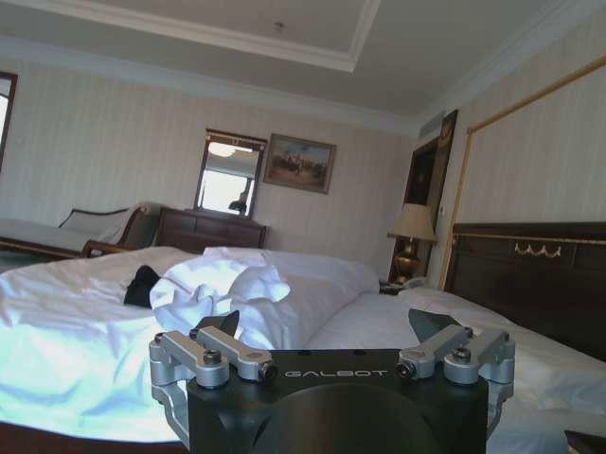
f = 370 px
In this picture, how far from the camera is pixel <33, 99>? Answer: 4.327 m
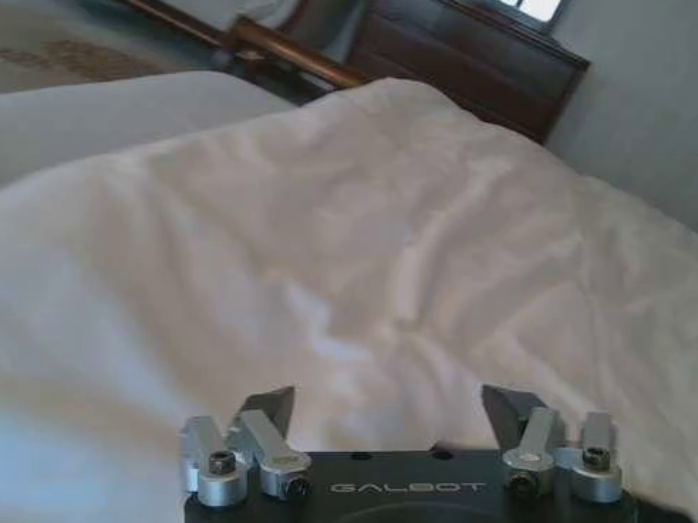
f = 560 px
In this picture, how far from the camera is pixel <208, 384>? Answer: 0.307 m
